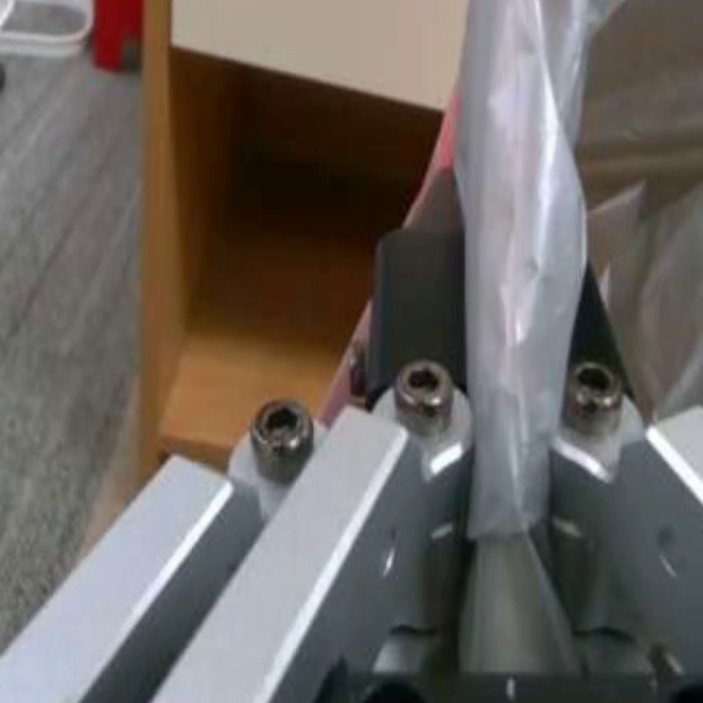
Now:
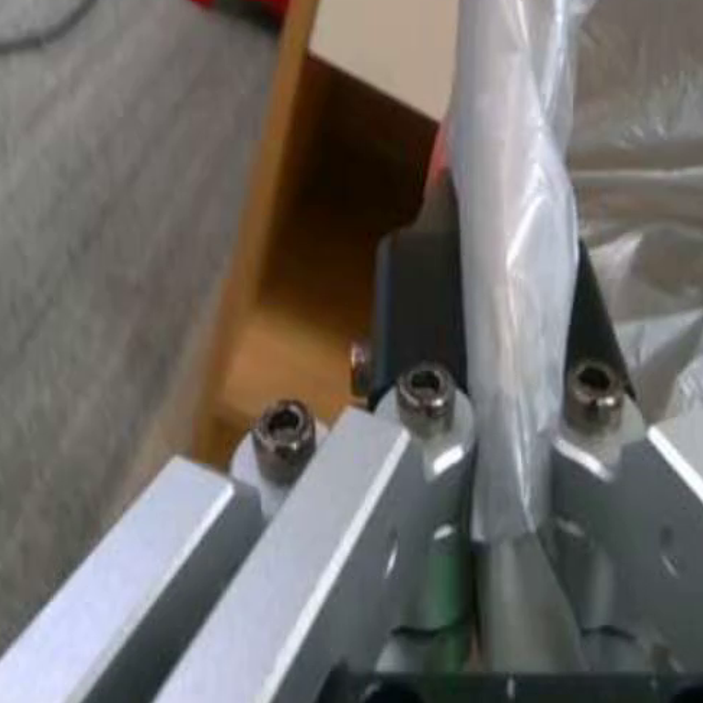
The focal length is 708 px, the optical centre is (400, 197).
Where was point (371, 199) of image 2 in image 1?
[299, 205]
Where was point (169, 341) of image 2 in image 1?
[112, 399]
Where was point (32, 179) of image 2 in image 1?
out of view
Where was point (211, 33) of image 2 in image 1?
[125, 94]
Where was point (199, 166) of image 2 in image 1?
[126, 223]
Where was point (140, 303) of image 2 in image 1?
[78, 370]
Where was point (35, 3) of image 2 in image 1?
out of view
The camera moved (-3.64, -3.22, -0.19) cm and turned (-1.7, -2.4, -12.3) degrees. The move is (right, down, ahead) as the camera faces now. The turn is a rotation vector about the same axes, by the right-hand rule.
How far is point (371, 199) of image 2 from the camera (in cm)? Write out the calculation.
Match in image 1: (299, 205)
Lens distortion: small
Corrected for the turn = (299, 205) rotated by (1.7, 2.4, 12.3) degrees = (332, 166)
Shift in x = 332 - 371 = -39 px
Pixels from centre = 332 - 400 = -68 px
Depth = (focal length * move right - pixels from centre * move ahead) / shift = (708 * (-3.64) - (-68) * (-0.19)) / (-39) = (-2577.12 - 12.92) / (-39) = -2590.04 / (-39) = 66.4 cm
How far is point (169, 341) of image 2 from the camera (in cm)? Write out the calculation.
Match in image 1: (112, 399)
Lens distortion: small, but non-square pixels can throw off triangulation
Depth by eye ≈ 56.4 cm
